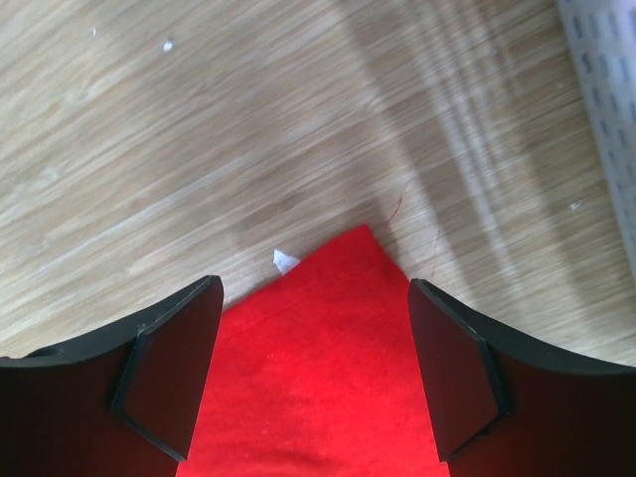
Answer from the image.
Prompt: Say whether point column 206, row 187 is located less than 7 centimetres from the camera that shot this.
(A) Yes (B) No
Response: B

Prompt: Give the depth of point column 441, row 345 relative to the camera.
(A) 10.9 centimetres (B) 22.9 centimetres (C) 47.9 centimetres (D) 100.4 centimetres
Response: A

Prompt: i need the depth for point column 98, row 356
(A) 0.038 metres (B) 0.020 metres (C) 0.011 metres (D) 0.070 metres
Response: D

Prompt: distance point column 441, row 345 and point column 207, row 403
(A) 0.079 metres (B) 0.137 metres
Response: B

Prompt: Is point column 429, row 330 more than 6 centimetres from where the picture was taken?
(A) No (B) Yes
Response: B

